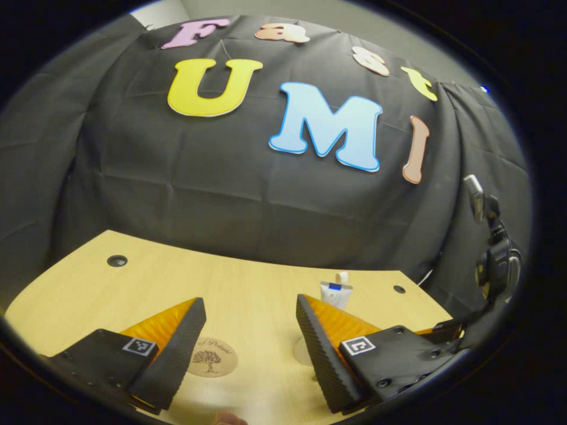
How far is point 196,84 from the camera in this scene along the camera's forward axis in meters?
0.544

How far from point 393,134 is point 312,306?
0.819 m

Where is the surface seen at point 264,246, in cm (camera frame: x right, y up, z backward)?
(-6.7, -14.4, -69.2)

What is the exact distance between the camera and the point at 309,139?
2.077 feet

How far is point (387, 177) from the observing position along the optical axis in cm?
68.1

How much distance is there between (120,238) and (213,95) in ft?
2.314

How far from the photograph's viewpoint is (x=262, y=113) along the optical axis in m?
0.612

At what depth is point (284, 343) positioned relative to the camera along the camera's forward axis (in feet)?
0.924

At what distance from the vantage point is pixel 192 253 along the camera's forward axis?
54.9cm

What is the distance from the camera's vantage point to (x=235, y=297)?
0.398 meters

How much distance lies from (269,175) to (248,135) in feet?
0.602

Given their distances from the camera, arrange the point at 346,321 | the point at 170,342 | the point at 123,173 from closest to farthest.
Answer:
1. the point at 170,342
2. the point at 346,321
3. the point at 123,173

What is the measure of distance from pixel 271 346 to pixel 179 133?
0.798 m

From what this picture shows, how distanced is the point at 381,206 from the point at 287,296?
0.542 metres

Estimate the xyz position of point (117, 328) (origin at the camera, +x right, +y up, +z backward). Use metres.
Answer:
(-0.276, -0.236, -0.167)

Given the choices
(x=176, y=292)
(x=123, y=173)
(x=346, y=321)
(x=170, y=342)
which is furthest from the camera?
(x=123, y=173)

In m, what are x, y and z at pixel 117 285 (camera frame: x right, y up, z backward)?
(-0.362, -0.191, -0.267)

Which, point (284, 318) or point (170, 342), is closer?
point (170, 342)

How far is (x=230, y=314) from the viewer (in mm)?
332

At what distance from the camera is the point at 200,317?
0.376 ft

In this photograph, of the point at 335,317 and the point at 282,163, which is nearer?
the point at 335,317

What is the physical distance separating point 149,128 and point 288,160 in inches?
22.92

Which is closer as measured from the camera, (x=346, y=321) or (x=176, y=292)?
(x=346, y=321)
